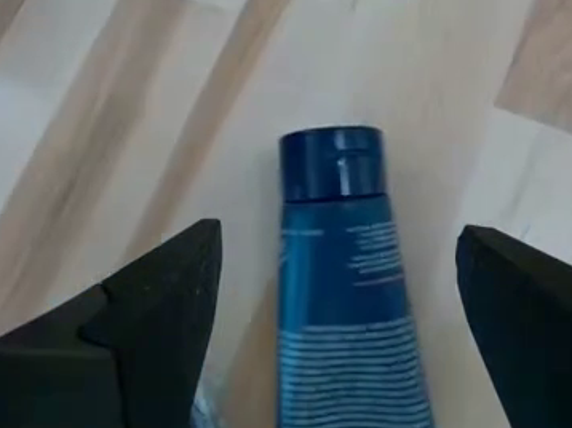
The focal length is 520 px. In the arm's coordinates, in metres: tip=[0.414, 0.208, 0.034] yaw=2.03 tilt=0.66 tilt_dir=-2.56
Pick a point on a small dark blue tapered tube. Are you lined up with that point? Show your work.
Small dark blue tapered tube: at (341, 262)
Going straight down, the gripper lands at: (339, 249)
Gap right in the picture ≈ 0.000 m
Gap up in the picture ≈ -0.002 m
Picture right, in the arm's axes = (cos(yaw), sin(yaw)) = (cos(2.03), sin(2.03)) = (-0.443, 0.896)
Picture up, in the arm's axes = (-sin(yaw), cos(yaw)) = (-0.896, -0.443)
Move = gap right × picture right + gap up × picture up = 0.000 × (-0.443, 0.896) + (-0.002) × (-0.896, -0.443) = (0.002, 0.001) m
Target = tip + move = (0.414, 0.208) + (0.002, 0.001) = (0.416, 0.209) m
Length of the move = √(0.002² + 0.001²) = 0.002 m
Lined up (within 0.02 m)? 0.002 < 0.02, so yes
